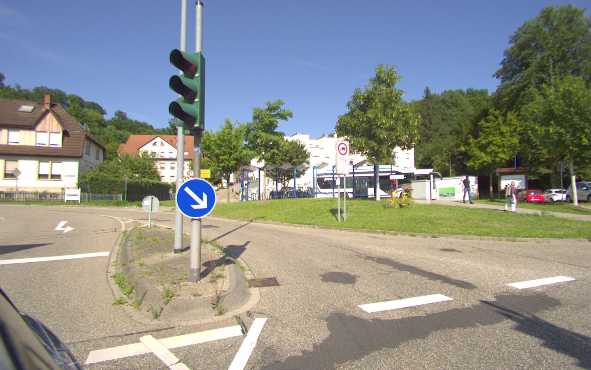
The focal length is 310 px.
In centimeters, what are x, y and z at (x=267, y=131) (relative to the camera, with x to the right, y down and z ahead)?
(-164, -364, 2199)

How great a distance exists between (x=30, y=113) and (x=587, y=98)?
49.3 m

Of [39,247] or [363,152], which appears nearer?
[39,247]

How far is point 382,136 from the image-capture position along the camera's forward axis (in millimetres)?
16644

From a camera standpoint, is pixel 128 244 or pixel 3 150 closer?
pixel 128 244

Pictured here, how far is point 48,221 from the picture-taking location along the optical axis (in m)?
15.7

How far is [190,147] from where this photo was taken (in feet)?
239

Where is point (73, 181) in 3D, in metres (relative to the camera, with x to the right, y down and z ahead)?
(-23.28, -0.26, 32.86)

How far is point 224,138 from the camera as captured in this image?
79.7ft

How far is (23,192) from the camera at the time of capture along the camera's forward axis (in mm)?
31266

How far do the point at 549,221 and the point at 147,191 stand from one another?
3907cm

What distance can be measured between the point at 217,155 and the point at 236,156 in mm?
1470

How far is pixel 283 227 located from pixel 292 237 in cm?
362

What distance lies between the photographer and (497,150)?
2202cm

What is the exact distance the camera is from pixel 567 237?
961cm

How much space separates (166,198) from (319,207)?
1384 inches

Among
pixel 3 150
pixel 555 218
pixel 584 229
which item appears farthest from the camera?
pixel 3 150

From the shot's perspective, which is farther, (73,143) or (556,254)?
(73,143)

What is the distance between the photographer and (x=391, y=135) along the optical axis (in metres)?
17.2

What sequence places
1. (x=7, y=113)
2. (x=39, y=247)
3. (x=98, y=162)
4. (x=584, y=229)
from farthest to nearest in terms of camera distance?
(x=98, y=162) → (x=7, y=113) → (x=584, y=229) → (x=39, y=247)

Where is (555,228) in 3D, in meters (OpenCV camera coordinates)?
(9.53, 1.56, 11.07)

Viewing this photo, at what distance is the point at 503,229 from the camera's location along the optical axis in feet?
36.5

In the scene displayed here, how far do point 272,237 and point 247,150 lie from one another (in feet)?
39.6
